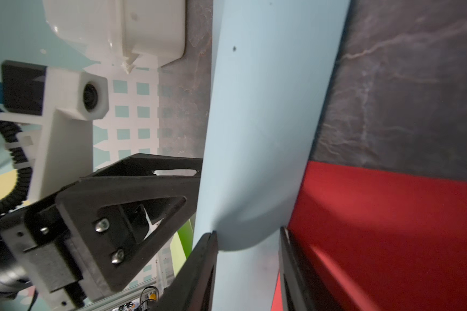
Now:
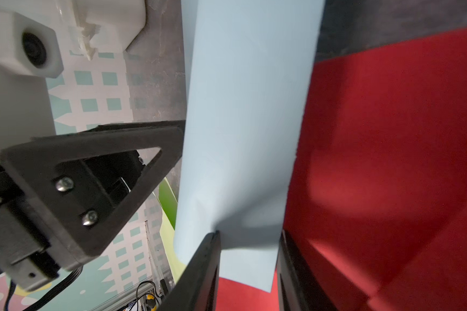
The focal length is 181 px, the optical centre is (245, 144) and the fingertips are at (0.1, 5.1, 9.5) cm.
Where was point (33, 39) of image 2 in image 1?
[90, 88]
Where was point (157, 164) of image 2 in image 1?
[180, 212]
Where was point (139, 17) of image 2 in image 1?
[177, 48]
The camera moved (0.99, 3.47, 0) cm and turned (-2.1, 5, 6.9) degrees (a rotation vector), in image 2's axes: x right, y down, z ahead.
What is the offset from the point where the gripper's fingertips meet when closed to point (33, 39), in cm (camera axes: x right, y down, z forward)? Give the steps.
Match in image 1: (90, 88)
Lens distortion: small
Without the rotation = (90, 88) rotated by (2.1, -5, -6.9) degrees = (52, 97)
Disparity in y = 97 - 39 = 58 px
Pixels from centre = 97 - 144 = -47 px
Depth = (focal length * move down - pixels from centre * move ahead) / disparity = (181 * 3.47 - (-47) * 0) / 58 = (628.07 - 0) / 58 = 628.07 / 58 = 10.8 cm
Right of the camera ~ -12.7 cm
Down from the camera ~ -5.9 cm
From the fingertips = (right, down, depth) - fingertips = (-12.7, -5.9, 10.8) - (0.1, 5.1, 9.5) = (-12.8, -11.0, 1.3) cm
If I closed now, would that point be between the fingertips? no
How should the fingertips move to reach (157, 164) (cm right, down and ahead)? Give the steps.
Match in image 1: (180, 212)
Lens distortion: small
Without the rotation = (180, 212) rotated by (2.1, -5, -6.9) degrees = (171, 215)
Disparity in y = 215 - 164 = 51 px
Pixels from centre = 215 - 144 = 71 px
Depth = (focal length * move down - pixels from centre * move ahead) / disparity = (181 * 3.47 - 71 * 0) / 51 = (628.07 - 0) / 51 = 628.07 / 51 = 12.3 cm
Right of the camera = (x - centre x) * depth / focal length = (157 - 245) * 12.3 / 181 = -6.0 cm
Down from the camera = (y - centre y) * depth / focal length = (164 - 144) * 12.3 / 181 = 1.4 cm
From the fingertips = (right, down, depth) - fingertips = (-6.0, 1.4, 12.3) - (0.1, 5.1, 9.5) = (-6.1, -3.7, 2.8) cm
If I closed now, would that point be between the fingertips? no
